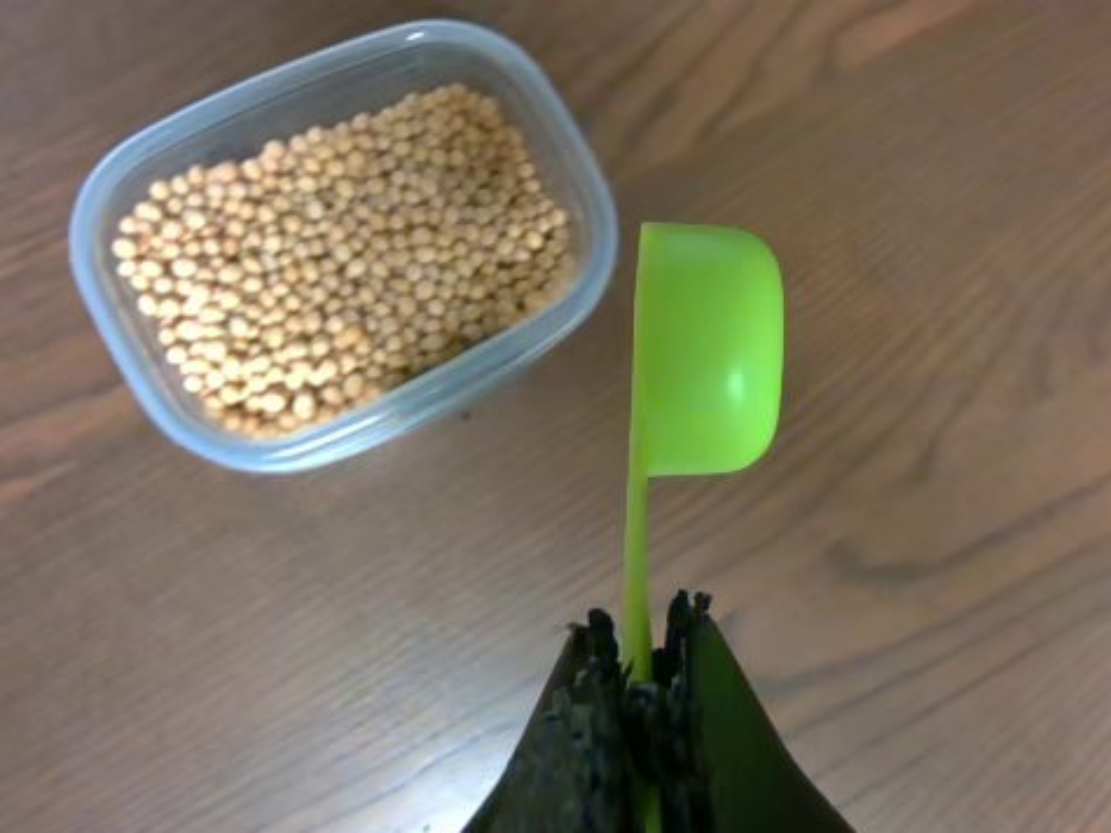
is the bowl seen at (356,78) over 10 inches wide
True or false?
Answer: False.
